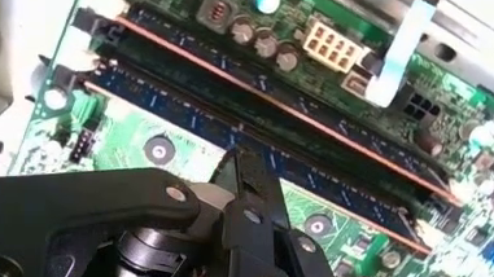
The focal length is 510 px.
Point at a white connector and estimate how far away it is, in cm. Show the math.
Position in the image: (335, 51)
Edges: (305, 33), (355, 62)
Size in the image = √((355 − 305)² + (62 − 33)²) = 58 px
True size ≈ 2.0 cm
Depth = focal length × true size ÷ size in the image = 510 × 2.0 ÷ 58 = 17.6 cm
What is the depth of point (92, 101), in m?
0.193
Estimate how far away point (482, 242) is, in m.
0.228
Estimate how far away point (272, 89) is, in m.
0.172
